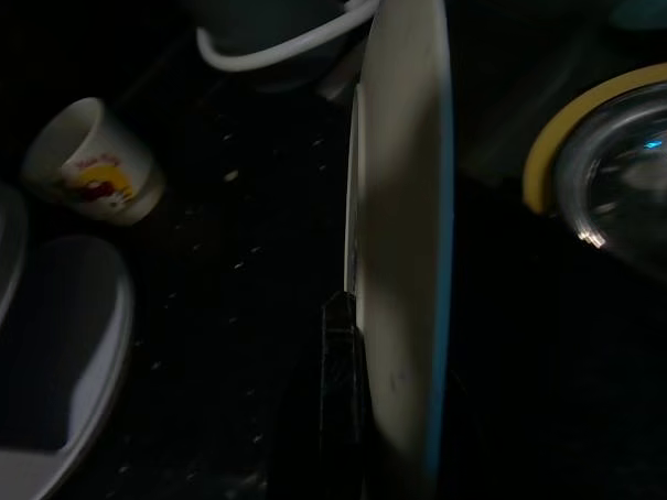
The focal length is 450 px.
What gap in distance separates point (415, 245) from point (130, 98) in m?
0.430

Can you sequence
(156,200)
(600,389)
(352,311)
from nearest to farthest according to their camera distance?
(352,311) < (600,389) < (156,200)

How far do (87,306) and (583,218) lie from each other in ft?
1.200

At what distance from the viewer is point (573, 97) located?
1.184 feet

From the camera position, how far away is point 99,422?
0.914ft

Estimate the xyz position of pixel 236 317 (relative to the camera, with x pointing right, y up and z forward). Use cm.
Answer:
(-6.0, -4.2, 27.3)

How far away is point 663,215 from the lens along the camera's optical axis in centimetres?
31.0

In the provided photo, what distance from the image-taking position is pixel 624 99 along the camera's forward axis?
32.9 cm

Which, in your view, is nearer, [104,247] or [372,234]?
[372,234]

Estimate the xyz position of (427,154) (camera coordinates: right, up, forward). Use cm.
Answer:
(1.3, 1.4, 6.3)

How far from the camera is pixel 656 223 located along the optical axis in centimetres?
30.9

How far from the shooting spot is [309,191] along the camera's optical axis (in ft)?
0.985

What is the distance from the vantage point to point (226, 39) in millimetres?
336

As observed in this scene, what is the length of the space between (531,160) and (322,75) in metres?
0.181

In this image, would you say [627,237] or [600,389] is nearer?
[600,389]

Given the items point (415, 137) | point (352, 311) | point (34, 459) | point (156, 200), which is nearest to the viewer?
point (415, 137)

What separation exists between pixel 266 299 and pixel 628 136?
28.7cm

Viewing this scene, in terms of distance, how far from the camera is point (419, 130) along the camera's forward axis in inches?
2.63

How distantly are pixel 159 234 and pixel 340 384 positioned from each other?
308 mm

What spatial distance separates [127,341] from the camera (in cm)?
30.2

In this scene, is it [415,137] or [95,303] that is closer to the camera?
[415,137]

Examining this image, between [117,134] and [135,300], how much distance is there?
0.126 metres

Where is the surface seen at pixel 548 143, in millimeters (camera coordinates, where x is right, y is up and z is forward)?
(164, 81, 340)
